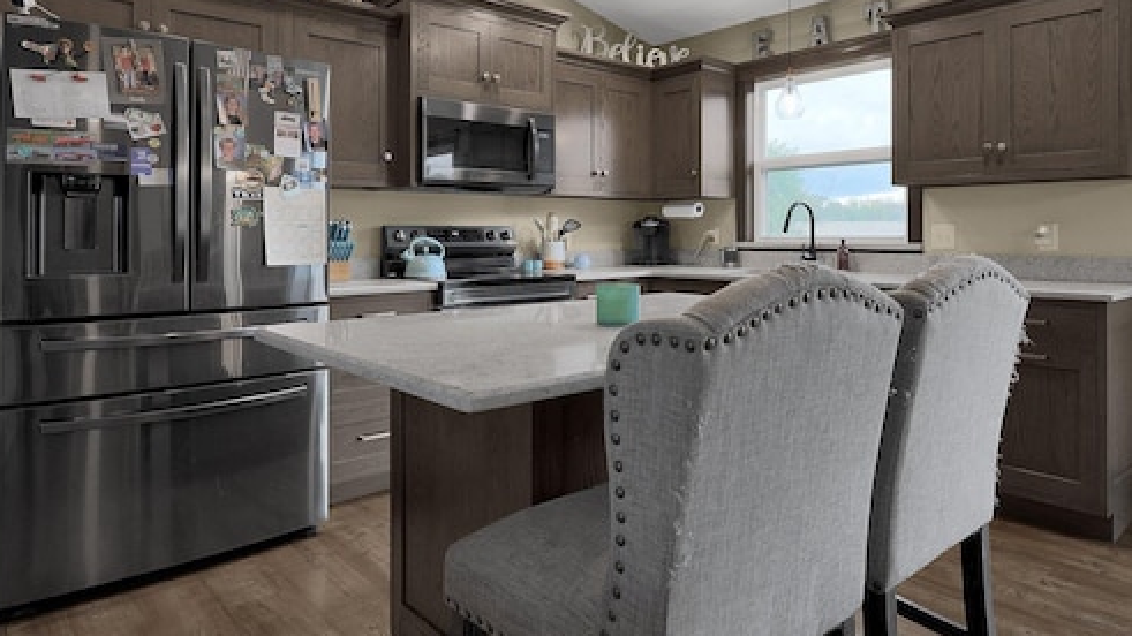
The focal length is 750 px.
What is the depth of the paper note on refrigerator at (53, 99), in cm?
215.2
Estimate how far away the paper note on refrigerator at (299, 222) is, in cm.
263.1
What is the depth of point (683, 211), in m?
4.64
